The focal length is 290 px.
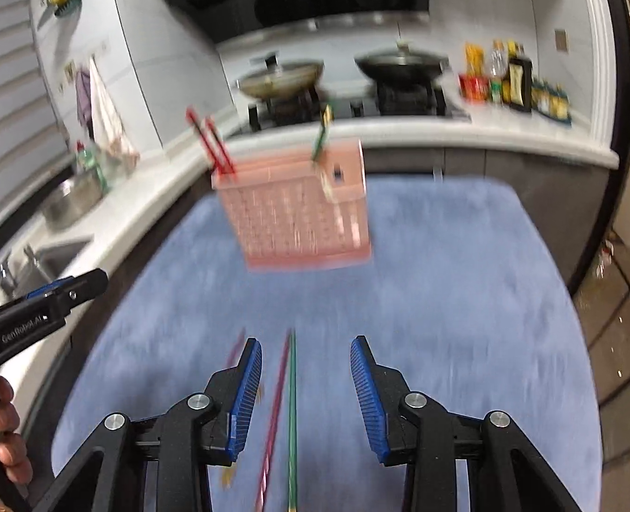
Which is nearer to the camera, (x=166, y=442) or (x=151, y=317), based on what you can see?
(x=166, y=442)

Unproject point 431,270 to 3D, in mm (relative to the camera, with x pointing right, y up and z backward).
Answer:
(152, -17, -355)

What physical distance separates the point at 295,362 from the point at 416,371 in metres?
0.127

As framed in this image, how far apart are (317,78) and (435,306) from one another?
868mm

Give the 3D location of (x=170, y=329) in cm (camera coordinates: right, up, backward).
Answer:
(-20.4, -10.0, -36.0)

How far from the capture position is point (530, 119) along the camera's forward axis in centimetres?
69.5

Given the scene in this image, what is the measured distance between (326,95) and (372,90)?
0.653 ft

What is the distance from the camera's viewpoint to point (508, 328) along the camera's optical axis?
266 mm

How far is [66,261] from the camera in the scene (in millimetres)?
475

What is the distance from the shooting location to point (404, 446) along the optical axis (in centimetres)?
6.1

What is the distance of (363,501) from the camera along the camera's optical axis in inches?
6.84

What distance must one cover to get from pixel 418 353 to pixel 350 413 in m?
0.094

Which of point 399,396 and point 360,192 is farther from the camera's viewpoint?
point 360,192

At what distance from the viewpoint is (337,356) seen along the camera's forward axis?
0.955ft

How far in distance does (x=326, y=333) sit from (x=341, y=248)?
0.121 metres

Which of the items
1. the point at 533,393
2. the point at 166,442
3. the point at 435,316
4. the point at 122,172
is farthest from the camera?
the point at 122,172

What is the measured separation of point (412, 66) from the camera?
2.216 ft

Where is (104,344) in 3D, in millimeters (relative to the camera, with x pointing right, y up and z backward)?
(-339, -137, -356)

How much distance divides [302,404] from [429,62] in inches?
35.47

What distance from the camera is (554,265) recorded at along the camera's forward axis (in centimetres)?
31.6

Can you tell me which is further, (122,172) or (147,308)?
(122,172)

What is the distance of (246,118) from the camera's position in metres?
1.088

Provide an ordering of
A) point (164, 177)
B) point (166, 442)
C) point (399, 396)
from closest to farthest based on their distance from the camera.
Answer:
point (166, 442) → point (399, 396) → point (164, 177)
